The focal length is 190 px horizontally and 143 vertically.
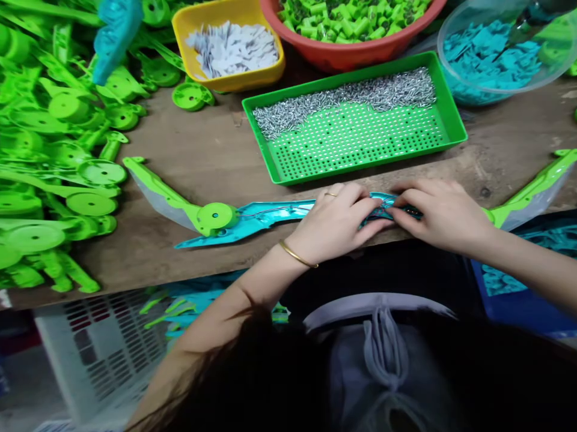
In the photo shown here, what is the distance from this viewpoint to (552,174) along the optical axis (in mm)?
168

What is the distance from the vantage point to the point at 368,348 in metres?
0.179

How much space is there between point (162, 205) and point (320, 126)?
0.846 feet

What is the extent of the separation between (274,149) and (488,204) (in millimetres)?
308

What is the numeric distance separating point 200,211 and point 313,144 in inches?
7.48

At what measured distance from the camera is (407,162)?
0.768 feet

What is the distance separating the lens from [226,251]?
0.318m

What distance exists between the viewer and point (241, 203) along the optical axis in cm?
30.8

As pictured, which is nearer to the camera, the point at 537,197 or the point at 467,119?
the point at 537,197

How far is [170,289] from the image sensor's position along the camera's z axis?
918 mm

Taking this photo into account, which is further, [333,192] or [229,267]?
[229,267]

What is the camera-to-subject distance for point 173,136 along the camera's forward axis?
1.110ft

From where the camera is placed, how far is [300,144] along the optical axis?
0.267 m

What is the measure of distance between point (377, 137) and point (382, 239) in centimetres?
18.1

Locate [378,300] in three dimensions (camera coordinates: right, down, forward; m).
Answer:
(0.141, 0.177, 0.283)

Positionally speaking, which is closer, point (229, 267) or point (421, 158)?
point (421, 158)

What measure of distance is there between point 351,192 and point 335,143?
11.1cm

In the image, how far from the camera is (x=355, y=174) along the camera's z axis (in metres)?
0.255

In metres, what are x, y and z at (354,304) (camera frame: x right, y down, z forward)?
(0.106, 0.190, 0.298)

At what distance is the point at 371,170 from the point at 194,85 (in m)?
0.290

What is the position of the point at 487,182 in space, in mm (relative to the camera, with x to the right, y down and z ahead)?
(265, -61, 204)
